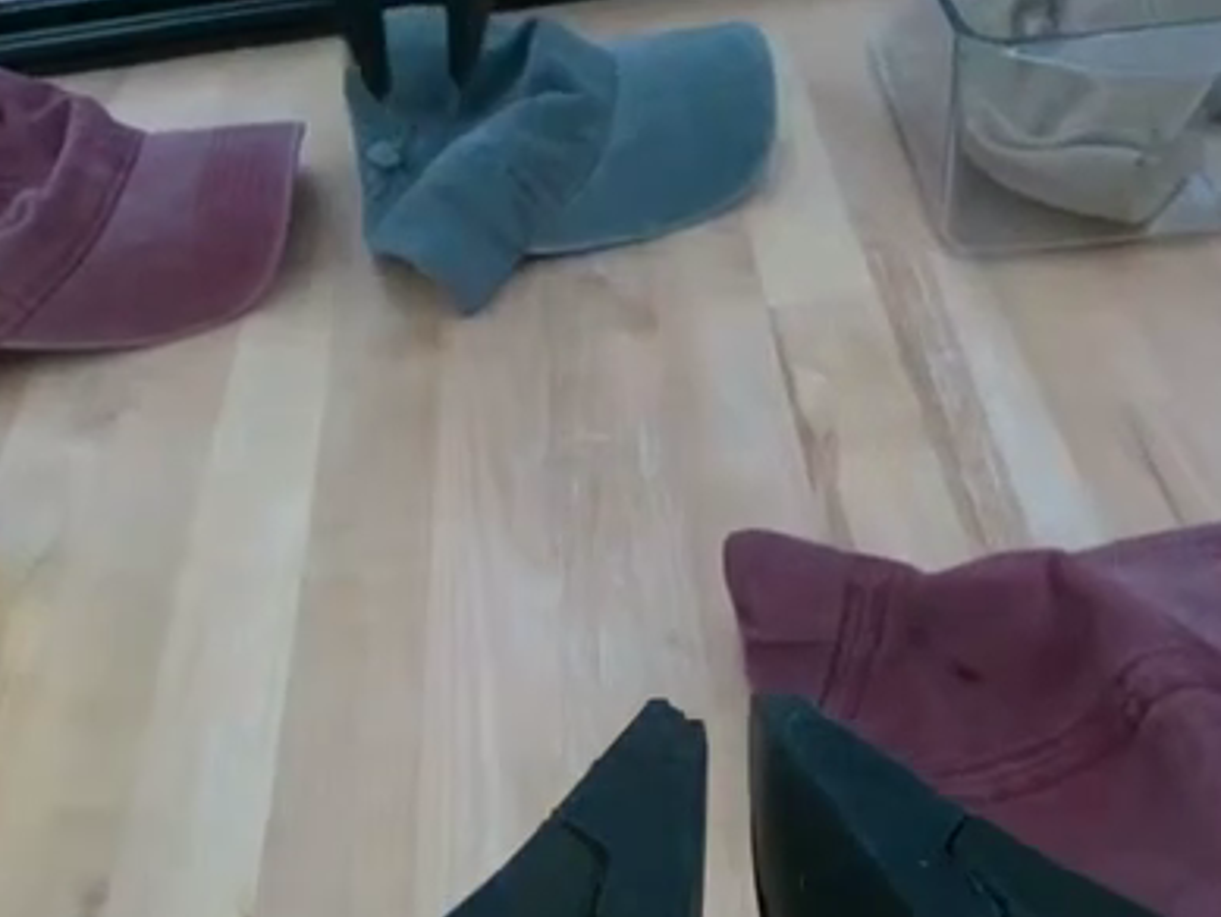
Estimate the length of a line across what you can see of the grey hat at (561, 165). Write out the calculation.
Physical span ≈ 18.4 cm
Opposite edges: (358, 156), (756, 175)
Span in the image = √((756 - 358)² + (175 - 156)²) = 398 px
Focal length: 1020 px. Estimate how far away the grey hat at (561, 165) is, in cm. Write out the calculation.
Distance = focal length · physical span / span in the image = 1020 · 18.4 / 398 = 47.2 cm
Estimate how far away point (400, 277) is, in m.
0.468
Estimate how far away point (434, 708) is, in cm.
32.9
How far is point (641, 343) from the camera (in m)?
0.426
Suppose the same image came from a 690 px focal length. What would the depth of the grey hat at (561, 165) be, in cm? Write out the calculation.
Distance = focal length · physical span / span in the image = 690 · 18.4 / 398 = 31.9 cm
